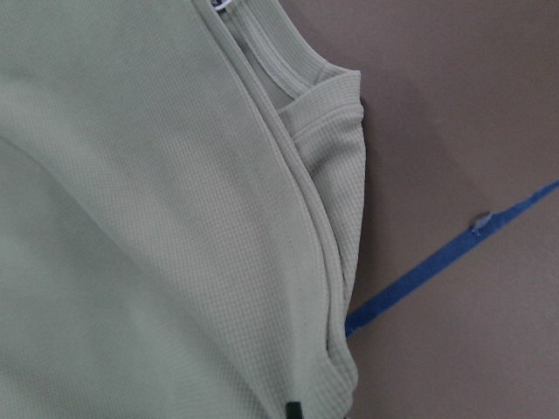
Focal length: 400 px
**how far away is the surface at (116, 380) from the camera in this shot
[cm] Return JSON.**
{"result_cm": 21.5}

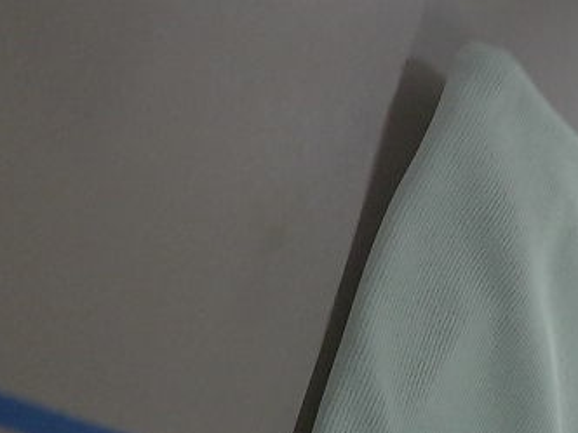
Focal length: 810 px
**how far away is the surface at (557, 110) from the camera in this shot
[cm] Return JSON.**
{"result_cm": 37.6}

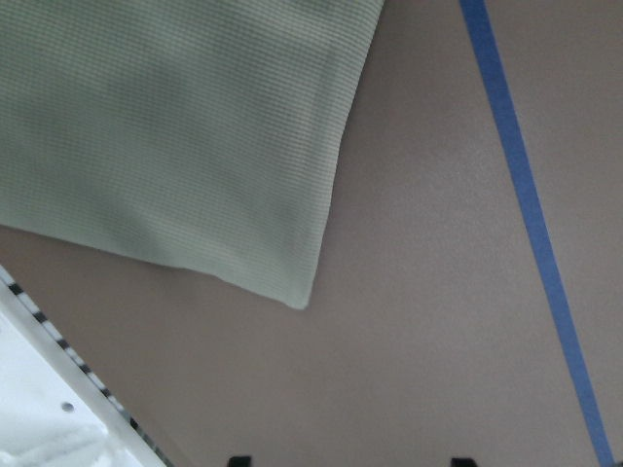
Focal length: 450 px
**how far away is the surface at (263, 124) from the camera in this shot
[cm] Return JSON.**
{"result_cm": 20.4}

